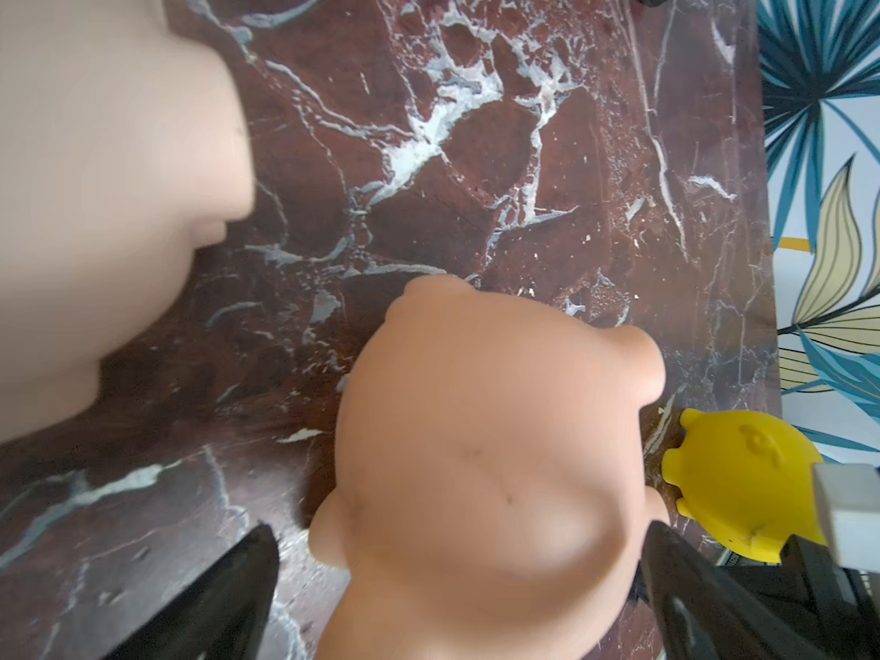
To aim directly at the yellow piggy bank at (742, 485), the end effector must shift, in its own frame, down.
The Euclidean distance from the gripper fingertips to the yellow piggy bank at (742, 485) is 29 cm.
